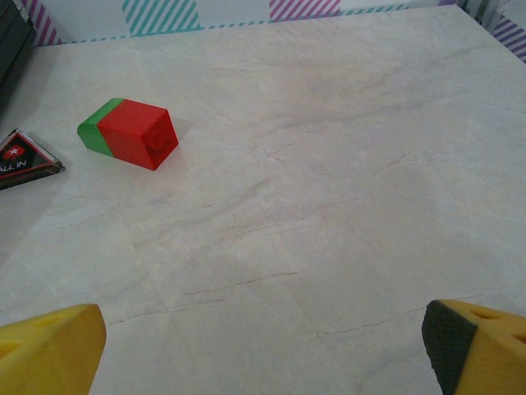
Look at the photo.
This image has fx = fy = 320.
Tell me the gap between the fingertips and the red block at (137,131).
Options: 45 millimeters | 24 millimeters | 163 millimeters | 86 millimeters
163 millimeters

